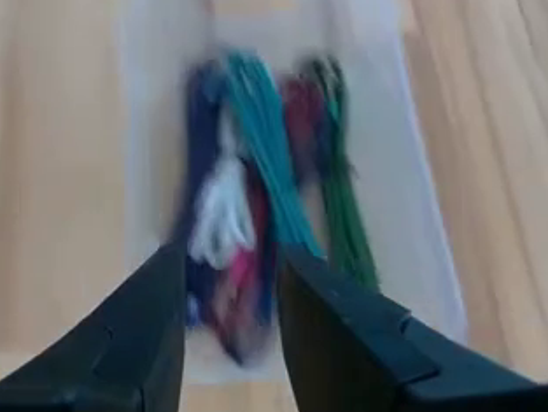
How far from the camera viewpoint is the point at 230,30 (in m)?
0.37

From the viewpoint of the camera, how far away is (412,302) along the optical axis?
334mm

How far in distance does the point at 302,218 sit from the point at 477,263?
0.11 m

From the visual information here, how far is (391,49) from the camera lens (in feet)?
1.27

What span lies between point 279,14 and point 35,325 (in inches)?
9.86

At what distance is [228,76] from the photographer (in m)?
0.33

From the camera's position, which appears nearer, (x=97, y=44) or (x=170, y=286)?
(x=170, y=286)

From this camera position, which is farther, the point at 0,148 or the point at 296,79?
the point at 296,79

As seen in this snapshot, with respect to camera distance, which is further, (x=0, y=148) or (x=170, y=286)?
(x=0, y=148)

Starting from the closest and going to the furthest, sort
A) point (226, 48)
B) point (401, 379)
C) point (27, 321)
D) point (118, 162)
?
point (401, 379)
point (27, 321)
point (118, 162)
point (226, 48)

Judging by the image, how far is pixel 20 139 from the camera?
0.33 m

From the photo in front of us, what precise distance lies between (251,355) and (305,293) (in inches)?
9.03

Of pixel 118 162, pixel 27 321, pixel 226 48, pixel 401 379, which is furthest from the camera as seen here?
pixel 226 48

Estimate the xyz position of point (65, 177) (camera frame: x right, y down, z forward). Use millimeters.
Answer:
(-124, -16, 325)

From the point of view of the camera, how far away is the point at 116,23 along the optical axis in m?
0.36

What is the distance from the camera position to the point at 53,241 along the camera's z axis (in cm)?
31.2

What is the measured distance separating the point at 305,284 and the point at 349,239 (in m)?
0.24

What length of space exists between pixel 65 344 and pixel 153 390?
1.2 centimetres

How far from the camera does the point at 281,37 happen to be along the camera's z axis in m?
0.38

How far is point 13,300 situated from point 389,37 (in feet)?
0.95

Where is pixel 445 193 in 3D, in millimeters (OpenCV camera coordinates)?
(100, -8, 358)

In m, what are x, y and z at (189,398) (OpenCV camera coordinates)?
(-0.045, 0.100, 0.298)

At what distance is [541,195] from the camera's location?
0.37 metres
